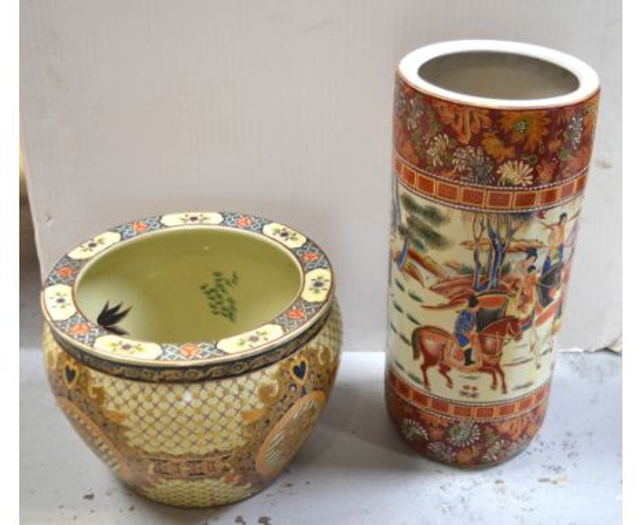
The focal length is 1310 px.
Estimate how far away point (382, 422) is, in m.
1.602
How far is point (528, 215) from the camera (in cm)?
134.1
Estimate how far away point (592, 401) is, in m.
1.632
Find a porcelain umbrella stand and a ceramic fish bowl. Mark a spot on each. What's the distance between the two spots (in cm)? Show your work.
Porcelain umbrella stand: at (481, 239), depth ~ 135.6 cm
Ceramic fish bowl: at (194, 351), depth ~ 132.4 cm
Gap in the image plane ~ 31.5 cm
Depth gap = 135.6 - 132.4 = 3.2 cm
Straight-line distance = sqrt(gap in the image plane**2 + depth gap**2) = sqrt(31.5**2 + 3.2**2) = 31.7 cm
